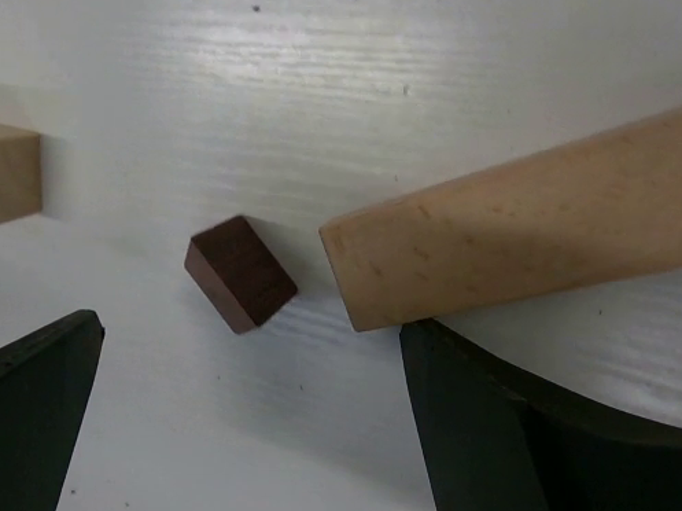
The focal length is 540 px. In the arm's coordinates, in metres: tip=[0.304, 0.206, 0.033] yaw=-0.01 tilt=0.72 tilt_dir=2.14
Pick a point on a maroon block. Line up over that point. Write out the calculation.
Maroon block: pixel (240, 275)
Going straight down, the gripper lands at: (248, 324)
Gap right in the picture ≈ -0.003 m
Gap up in the picture ≈ 0.014 m
Picture right, in the arm's axes = (cos(yaw), sin(yaw)) = (cos(-0.01), sin(-0.01)) = (1.000, -0.010)
Picture up, in the arm's axes = (-sin(yaw), cos(yaw)) = (0.010, 1.000)
Move = gap right * picture right + gap up * picture up = -0.003 * (1.000, -0.010) + 0.014 * (0.010, 1.000) = (-0.003, 0.014) m
Goal = tip + move = (0.304, 0.206) + (-0.003, 0.014) = (0.301, 0.220) m
Length of the move = sqrt((-0.003)^2 + 0.014^2) = 0.014 m
Lined up before moving (within 0.02 m)? 0.014 < 0.02, so yes
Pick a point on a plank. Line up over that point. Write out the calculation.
Plank: pixel (519, 225)
Going straight down, the gripper lands at: (248, 324)
Gap right in the picture ≈ 0.064 m
Gap up in the picture ≈ 0.033 m
Picture right, in the arm's axes = (cos(yaw), sin(yaw)) = (cos(-0.01), sin(-0.01)) = (1.000, -0.010)
Picture up, in the arm's axes = (-sin(yaw), cos(yaw)) = (0.010, 1.000)
Move = gap right * picture right + gap up * picture up = 0.064 * (1.000, -0.010) + 0.033 * (0.010, 1.000) = (0.064, 0.032) m
Goal = tip + move = (0.304, 0.206) + (0.064, 0.032) = (0.368, 0.238) m
Length of the move = sqrt(0.064^2 + 0.032^2) = 0.072 m
Lined up before moving (within 0.02 m)? 0.072 >= 0.02, so no
